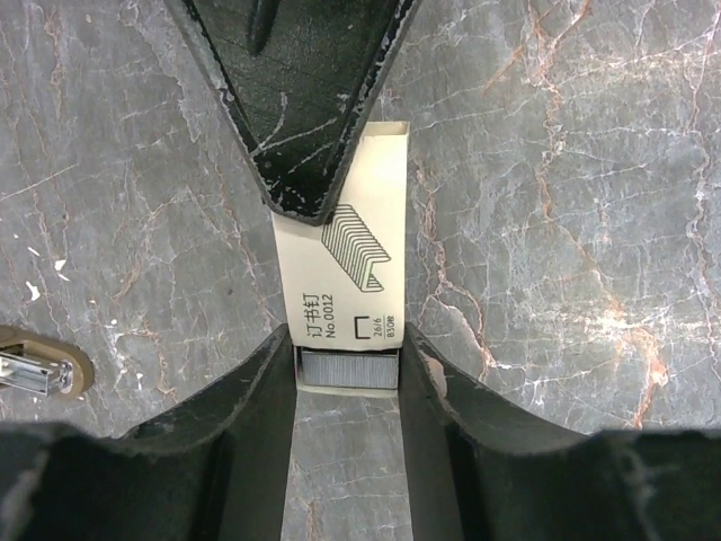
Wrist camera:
What's the distance between the point at (629, 374) and the point at (165, 383) (meters)? Answer: Approx. 0.218 m.
The point at (165, 383) is further than the point at (691, 211) by how much (meters)? Answer: Approx. 0.068 m.
Tell me the distance from the viewpoint to the point at (308, 196). (in meters) Answer: Approx. 0.098 m.
farther from camera: the point at (302, 68) or the point at (629, 374)? Answer: The point at (629, 374).
Less than 0.2 m between the lens and the point at (227, 112)? Answer: Yep.
Say the depth of the point at (125, 28). (in meters) Answer: Approx. 0.220 m.
